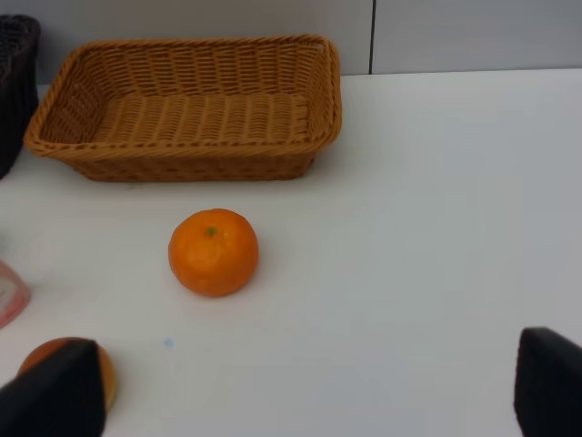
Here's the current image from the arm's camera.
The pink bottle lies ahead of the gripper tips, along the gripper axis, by 0.301 m.
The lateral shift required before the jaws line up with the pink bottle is 0.230 m to the left.
